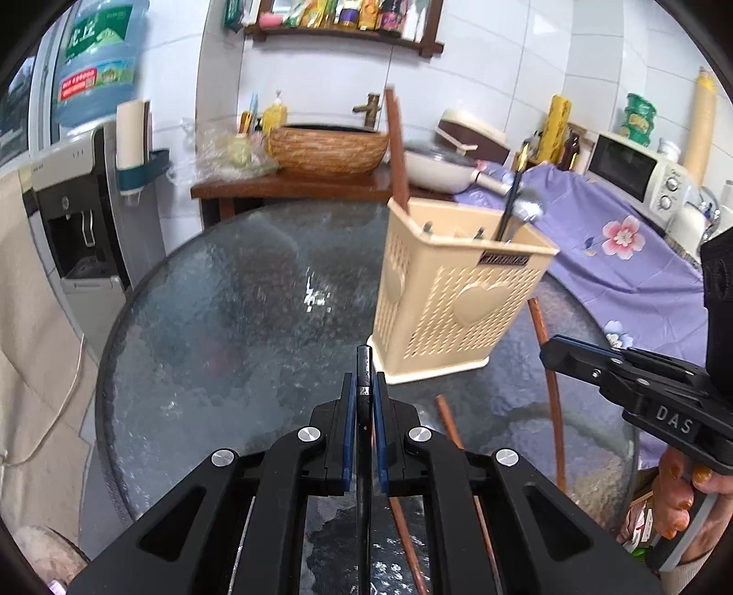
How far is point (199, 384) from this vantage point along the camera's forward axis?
22.4cm

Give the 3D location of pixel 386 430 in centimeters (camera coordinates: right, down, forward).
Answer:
(0.6, 3.7, 8.0)

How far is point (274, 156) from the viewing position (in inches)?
28.67

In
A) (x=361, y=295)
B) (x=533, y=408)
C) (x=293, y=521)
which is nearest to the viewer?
(x=293, y=521)

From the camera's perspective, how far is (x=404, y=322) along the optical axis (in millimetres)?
213

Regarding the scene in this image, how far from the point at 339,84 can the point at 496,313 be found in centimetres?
109.7

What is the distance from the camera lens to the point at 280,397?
0.234 metres

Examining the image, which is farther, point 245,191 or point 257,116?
point 257,116

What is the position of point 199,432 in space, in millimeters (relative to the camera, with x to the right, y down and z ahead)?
(-140, 105, 190)

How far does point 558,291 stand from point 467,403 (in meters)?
0.378

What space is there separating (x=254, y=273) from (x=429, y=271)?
27.3 centimetres

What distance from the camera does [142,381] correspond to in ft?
0.682

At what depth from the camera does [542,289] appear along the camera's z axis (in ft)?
1.511

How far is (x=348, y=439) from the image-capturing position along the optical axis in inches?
3.06

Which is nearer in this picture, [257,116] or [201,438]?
[201,438]

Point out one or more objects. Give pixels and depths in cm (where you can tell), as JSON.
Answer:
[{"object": "textured glass table", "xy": [219, 321]}, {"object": "beige utensil basket", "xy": [453, 302], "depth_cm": 20.5}, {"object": "black chopstick", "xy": [364, 481], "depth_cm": 11.0}]

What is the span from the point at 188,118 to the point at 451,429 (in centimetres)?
92.0

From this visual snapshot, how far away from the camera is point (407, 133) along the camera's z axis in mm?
1015
